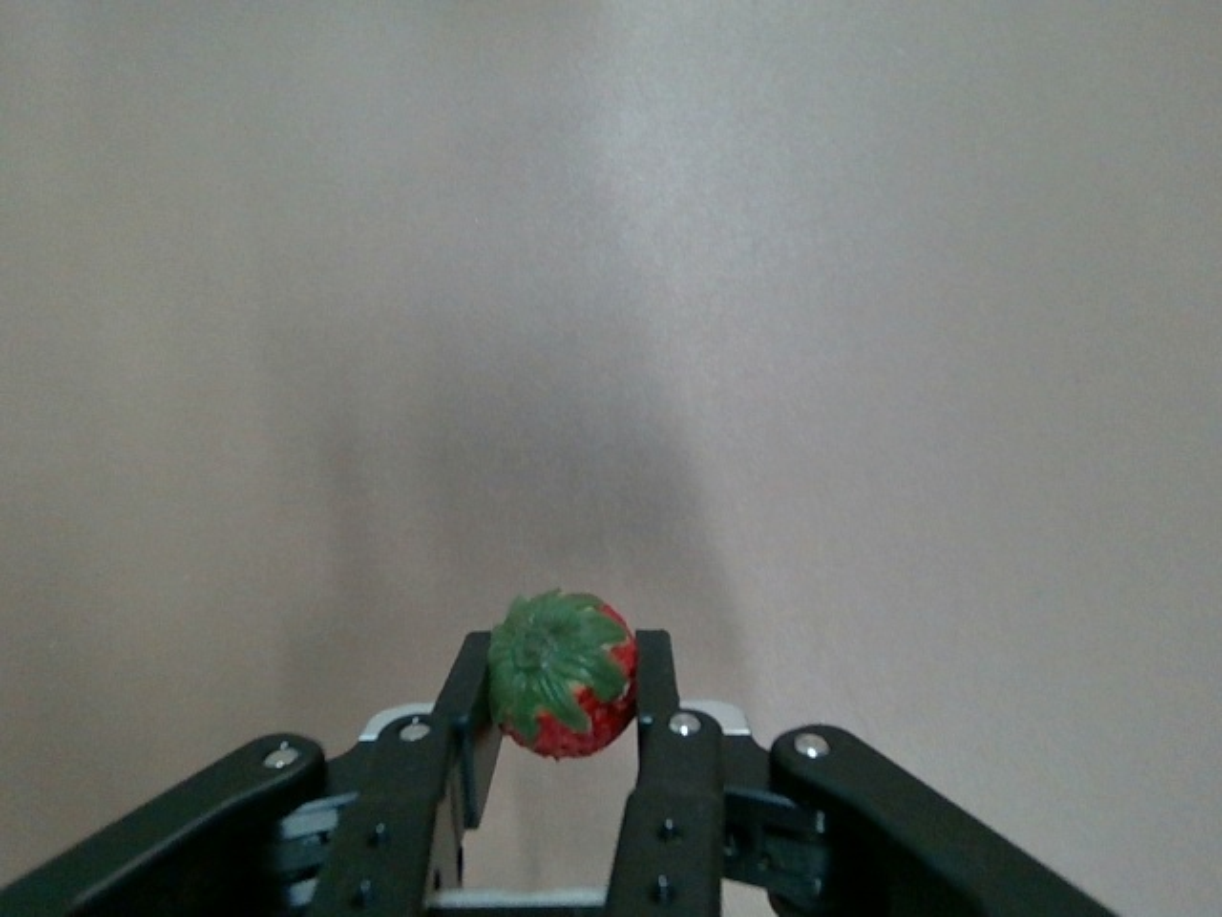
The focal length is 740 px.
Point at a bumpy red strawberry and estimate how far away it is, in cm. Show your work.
Position in the image: (562, 654)
Edges: (563, 593), (563, 757)
Apparent size = 757 - 593 = 164 px
Physical size ≈ 3.2 cm
Depth = focal length * physical size / apparent size = 740 * 3.2 / 164 = 14.4 cm
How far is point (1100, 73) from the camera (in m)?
0.266
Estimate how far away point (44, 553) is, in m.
0.247
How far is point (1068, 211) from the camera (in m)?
0.251
